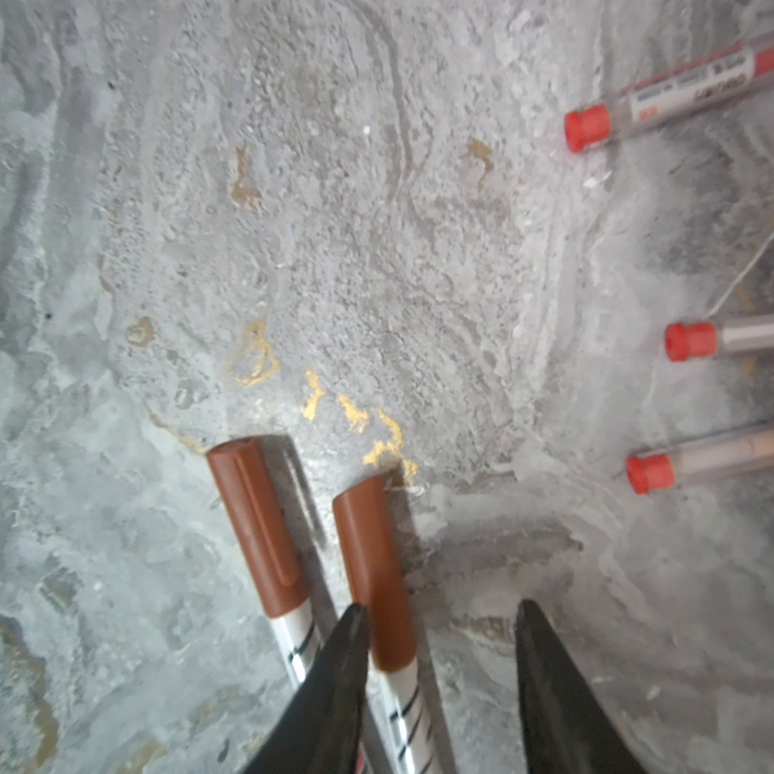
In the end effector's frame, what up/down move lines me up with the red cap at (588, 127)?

3.6 inches up

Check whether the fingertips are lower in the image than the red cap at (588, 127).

Yes

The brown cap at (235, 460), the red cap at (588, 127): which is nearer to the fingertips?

The brown cap

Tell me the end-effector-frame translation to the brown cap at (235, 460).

2.0 inches left / 1.0 inches up / 0.8 inches forward

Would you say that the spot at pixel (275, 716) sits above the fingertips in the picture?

No

